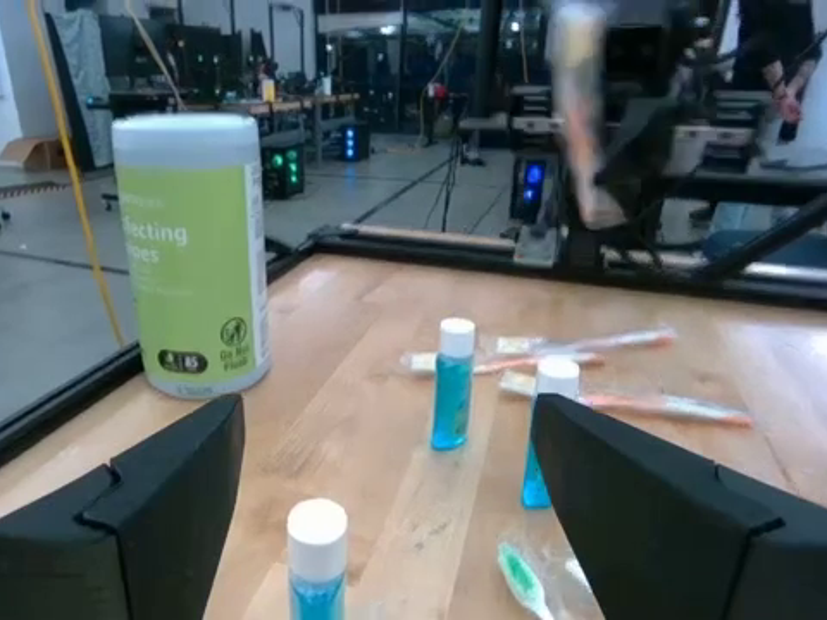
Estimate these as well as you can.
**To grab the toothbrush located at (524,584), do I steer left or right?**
Right, I think.

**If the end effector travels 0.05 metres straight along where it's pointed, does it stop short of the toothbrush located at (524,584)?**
yes

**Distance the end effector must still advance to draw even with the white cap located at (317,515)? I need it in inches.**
About 2.9 inches, forward only.

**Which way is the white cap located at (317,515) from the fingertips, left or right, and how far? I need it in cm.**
1.7 centimetres to the left, roughly.

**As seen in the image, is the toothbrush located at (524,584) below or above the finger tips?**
In the image, the toothbrush located at (524,584) is below the finger tips.

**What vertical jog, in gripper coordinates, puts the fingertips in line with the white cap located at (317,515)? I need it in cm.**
Go 8.5 centimetres down.

